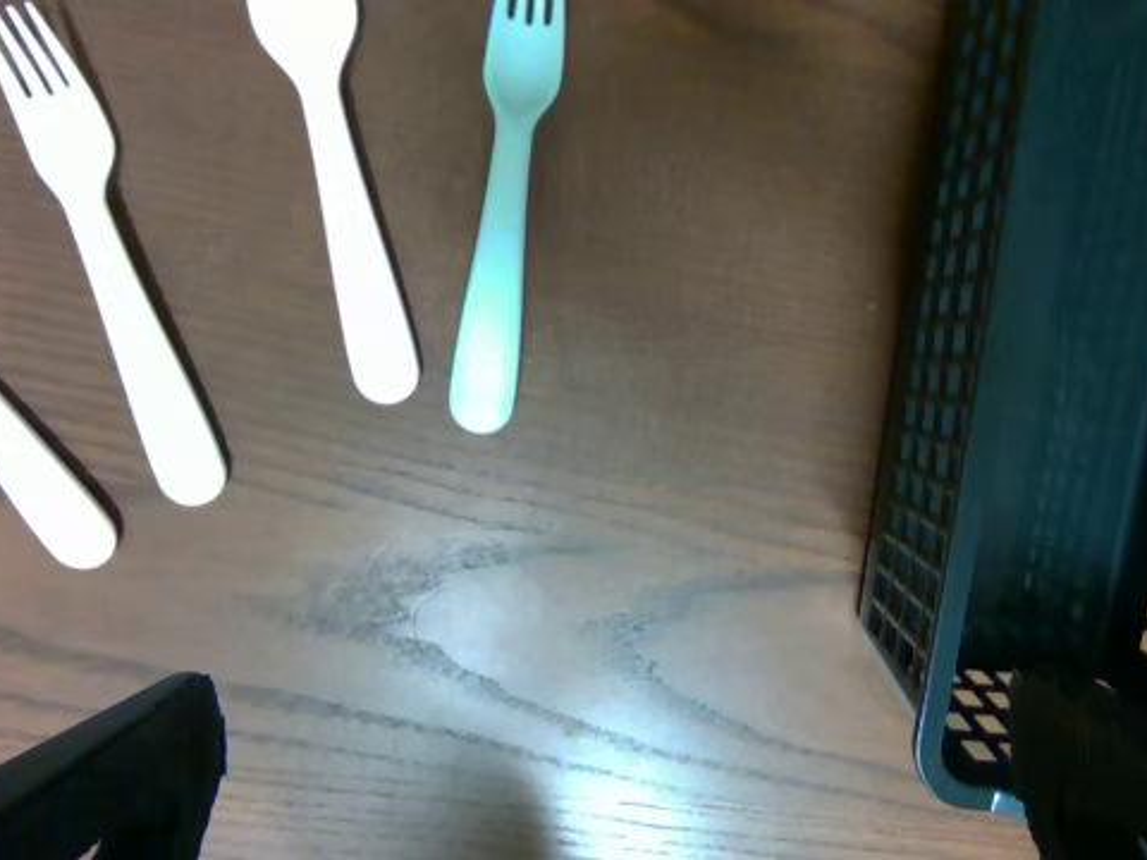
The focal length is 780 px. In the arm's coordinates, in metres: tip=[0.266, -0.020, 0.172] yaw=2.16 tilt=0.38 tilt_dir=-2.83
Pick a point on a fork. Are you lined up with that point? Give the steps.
Fork: pixel (56, 111)
Going straight down, the gripper lands at: (581, 480)
Offset right in the image ≈ -0.168 m
Offset up in the image ≈ 0.122 m
Image right, in the arm's axes = (cos(yaw), sin(yaw)) = (cos(2.16), sin(2.16)) = (-0.556, 0.831)
Image up, in the arm's axes = (-sin(yaw), cos(yaw)) = (-0.831, -0.556)
Move = offset right × image right + offset up × image up = -0.168 × (-0.556, 0.831) + 0.122 × (-0.831, -0.556) = (-0.008, -0.207) m
New position = tip + move = (0.266, -0.020) + (-0.008, -0.207) = (0.258, -0.227) m
Length of the move = √((-0.008)² + (-0.207)²) = 0.207 m
Lined up (within 0.02 m)? 0.207 ≥ 0.02, so no
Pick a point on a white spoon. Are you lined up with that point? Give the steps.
White spoon: pixel (56, 505)
Going straight down, the gripper lands at: (581, 480)
Offset right in the image ≈ -0.178 m
Offset up in the image ≈ -0.006 m
Image right, in the arm's axes = (cos(yaw), sin(yaw)) = (cos(2.16), sin(2.16)) = (-0.556, 0.831)
Image up, in the arm's axes = (-sin(yaw), cos(yaw)) = (-0.831, -0.556)
Move = offset right × image right + offset up × image up = -0.178 × (-0.556, 0.831) + (-0.006) × (-0.831, -0.556) = (0.104, -0.145) m
New position = tip + move = (0.266, -0.020) + (0.104, -0.145) = (0.370, -0.165) m
Length of the move = √(0.104² + (-0.145)²) = 0.178 m
Lined up (within 0.02 m)? 0.178 ≥ 0.02, so no
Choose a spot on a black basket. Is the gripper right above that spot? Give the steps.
Black basket: pixel (1136, 521)
Going straight down, the gripper lands at: (581, 480)
Offset right in the image ≈ 0.210 m
Offset up in the image ≈ -0.017 m
Image right, in the arm's axes = (cos(yaw), sin(yaw)) = (cos(2.16), sin(2.16)) = (-0.556, 0.831)
Image up, in the arm's axes = (-sin(yaw), cos(yaw)) = (-0.831, -0.556)
Move = offset right × image right + offset up × image up = 0.210 × (-0.556, 0.831) + (-0.017) × (-0.831, -0.556) = (-0.103, 0.184) m
New position = tip + move = (0.266, -0.020) + (-0.103, 0.184) = (0.163, 0.164) m
Length of the move = √((-0.103)² + 0.184²) = 0.211 m
Lined up (within 0.02 m)? 0.211 ≥ 0.02, so no
